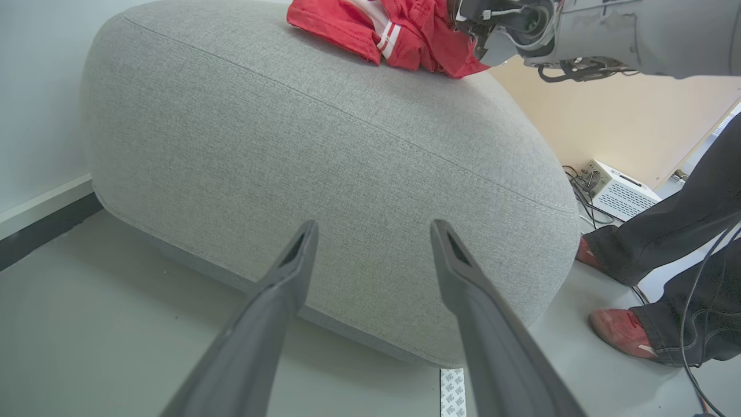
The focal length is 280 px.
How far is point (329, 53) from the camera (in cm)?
27.1
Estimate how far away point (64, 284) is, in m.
0.326
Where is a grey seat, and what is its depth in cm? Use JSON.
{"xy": [256, 134], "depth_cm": 23.6}
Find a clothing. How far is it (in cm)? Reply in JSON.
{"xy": [637, 247], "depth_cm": 75.6}
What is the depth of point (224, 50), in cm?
23.7
